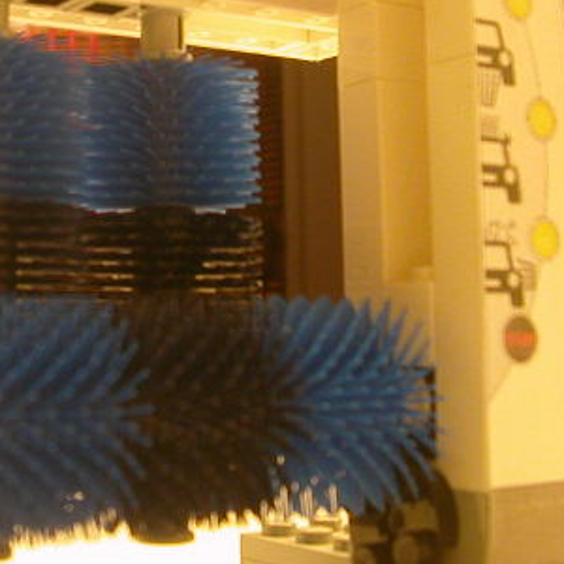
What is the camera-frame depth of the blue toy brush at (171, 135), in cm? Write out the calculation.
Edge pixels: (86, 134), (260, 134)
Real span across the line of sight ≈ 2.2 cm
Apparent span = 260 − 86 = 174 px
Focal length ≈ 1280 px
Distance = focal length × real span / apparent span = 1280 × 2.2 / 174 = 16.2 cm
